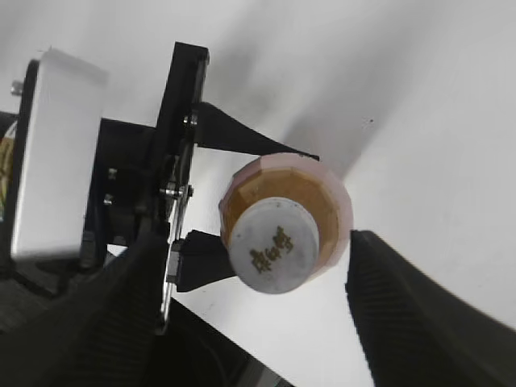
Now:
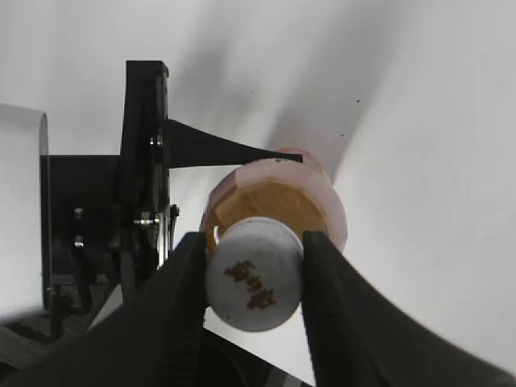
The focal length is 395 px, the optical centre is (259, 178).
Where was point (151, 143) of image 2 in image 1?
[185, 121]
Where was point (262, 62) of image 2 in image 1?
[288, 68]
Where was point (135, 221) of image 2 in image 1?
[160, 189]
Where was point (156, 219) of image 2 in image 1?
[180, 191]
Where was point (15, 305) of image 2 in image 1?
[57, 240]
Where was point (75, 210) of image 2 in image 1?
[109, 170]
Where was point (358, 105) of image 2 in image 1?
[371, 123]
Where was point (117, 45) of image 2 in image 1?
[153, 31]
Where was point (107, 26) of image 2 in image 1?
[147, 11]
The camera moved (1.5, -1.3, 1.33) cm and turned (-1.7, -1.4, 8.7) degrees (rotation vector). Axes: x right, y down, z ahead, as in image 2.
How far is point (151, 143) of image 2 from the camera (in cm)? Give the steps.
Match in image 1: (185, 121)
Lens distortion: small
With the camera's turn undone = (185, 121) rotated by (1.7, 1.4, -8.7) degrees = (186, 120)
Parallax in x = 186 − 151 = 35 px
Pixels from centre = 186 − 259 = -73 px
Depth = (focal length × move right − pixels from centre × move ahead) ÷ parallax = (395 × 1.5 − (-73) × 1.33) ÷ 35 = (592.5 − (-97.09)) ÷ 35 = 689.59 ÷ 35 = 19.7 cm
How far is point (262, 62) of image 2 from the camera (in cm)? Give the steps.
Match in image 1: (288, 68)
Lens distortion: small
With the camera's turn undone = (288, 68) rotated by (1.7, 1.4, -8.7) degrees = (280, 51)
Parallax in x = 280 − 262 = 18 px
Pixels from centre = 280 − 259 = 21 px
Depth = (focal length × move right − pixels from centre × move ahead) ÷ parallax = (395 × 1.5 − 21 × 1.33) ÷ 18 = (592.5 − 27.93) ÷ 18 = 564.57 ÷ 18 = 31.4 cm
